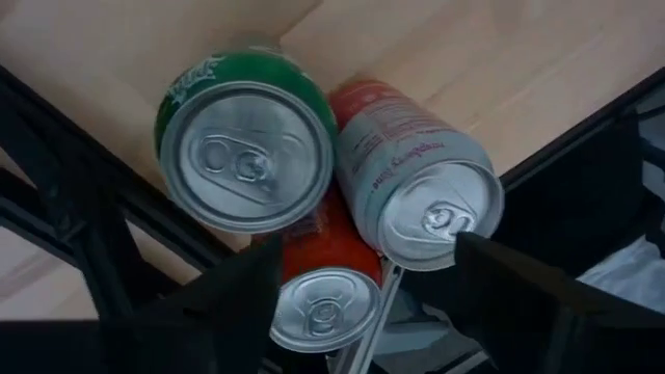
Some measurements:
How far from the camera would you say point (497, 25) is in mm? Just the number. 236
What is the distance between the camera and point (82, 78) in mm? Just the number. 196
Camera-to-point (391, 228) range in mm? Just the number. 140
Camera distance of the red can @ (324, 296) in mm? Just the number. 155
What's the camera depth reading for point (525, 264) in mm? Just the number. 79
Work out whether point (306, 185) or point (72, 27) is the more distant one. point (72, 27)
